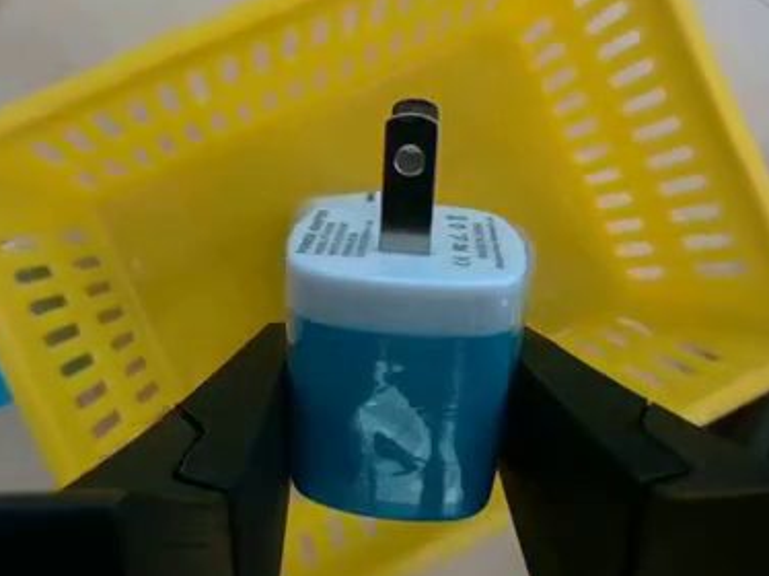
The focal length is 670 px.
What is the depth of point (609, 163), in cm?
17.5
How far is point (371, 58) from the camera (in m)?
0.171
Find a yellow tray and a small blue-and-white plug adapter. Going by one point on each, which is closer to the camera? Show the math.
Yellow tray: pixel (112, 196), depth ~ 17.7 cm
Small blue-and-white plug adapter: pixel (410, 268), depth ~ 8.3 cm
Depths: 8.3 < 17.7
Closer to the camera: small blue-and-white plug adapter
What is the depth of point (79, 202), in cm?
17.1
